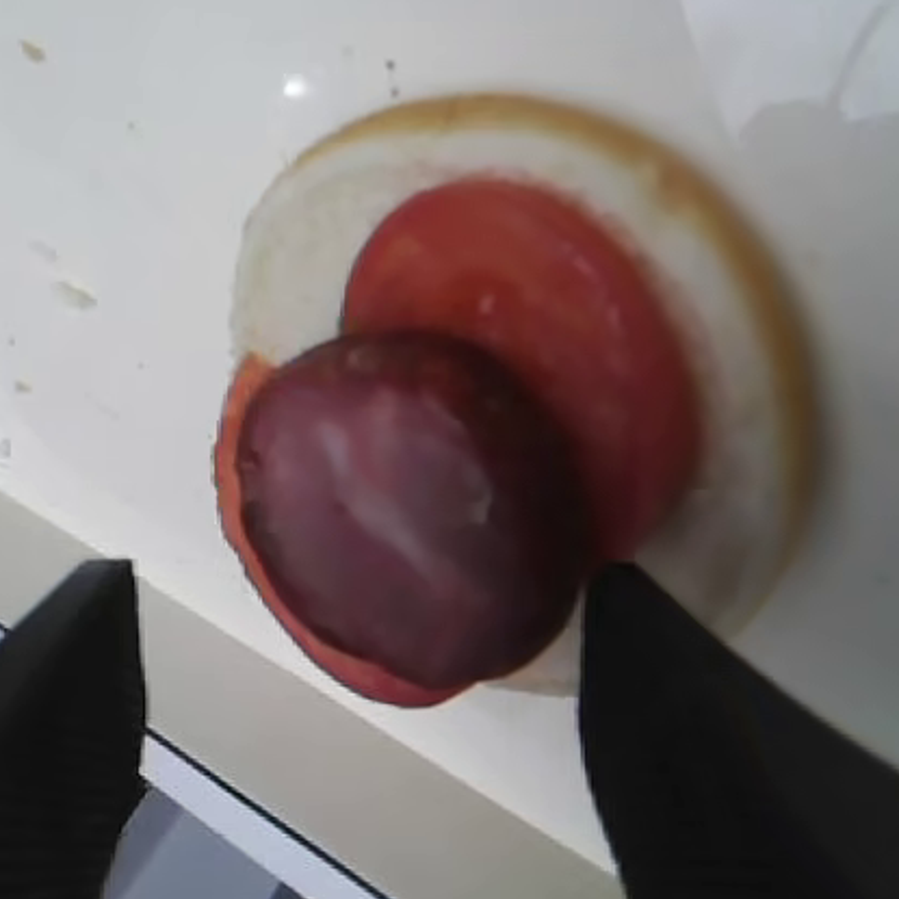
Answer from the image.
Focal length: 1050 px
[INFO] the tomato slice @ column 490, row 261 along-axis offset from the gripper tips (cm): 3
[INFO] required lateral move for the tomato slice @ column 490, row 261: right
